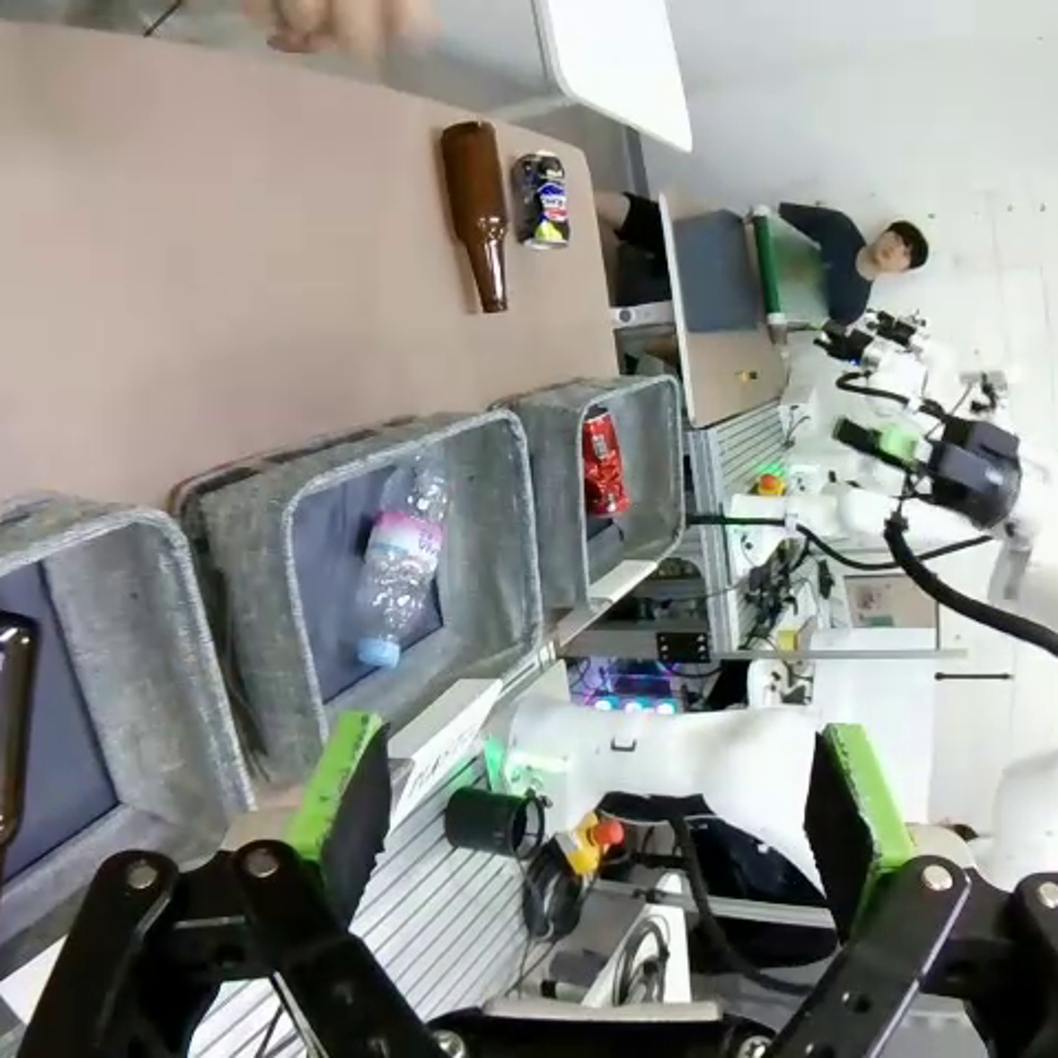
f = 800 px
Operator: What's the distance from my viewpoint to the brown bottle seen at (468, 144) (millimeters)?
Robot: 707 millimeters.
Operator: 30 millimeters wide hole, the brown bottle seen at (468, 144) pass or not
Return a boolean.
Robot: False
